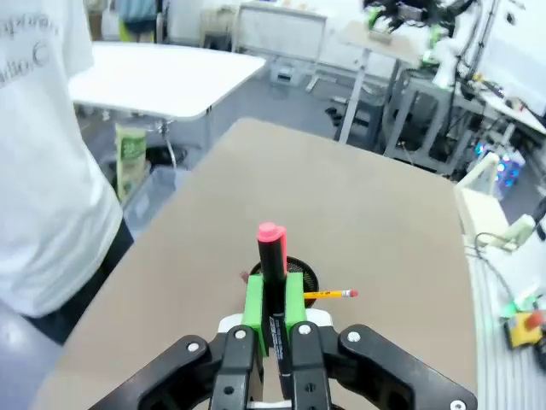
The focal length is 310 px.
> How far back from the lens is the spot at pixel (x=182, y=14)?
Estimated at 3.69m.
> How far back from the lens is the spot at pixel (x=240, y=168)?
Estimated at 0.66m.
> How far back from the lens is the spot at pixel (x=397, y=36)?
Estimated at 2.37m.
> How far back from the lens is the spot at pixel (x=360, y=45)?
Estimated at 1.85m.
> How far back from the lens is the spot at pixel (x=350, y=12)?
Estimated at 3.13m.
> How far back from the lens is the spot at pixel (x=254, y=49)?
Estimated at 3.82m.
